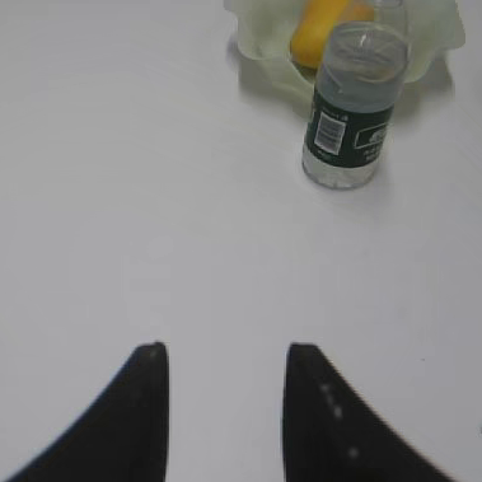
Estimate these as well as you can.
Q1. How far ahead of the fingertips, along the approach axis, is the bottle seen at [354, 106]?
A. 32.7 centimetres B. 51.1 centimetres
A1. A

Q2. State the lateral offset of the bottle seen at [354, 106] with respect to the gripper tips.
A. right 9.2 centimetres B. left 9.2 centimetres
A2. A

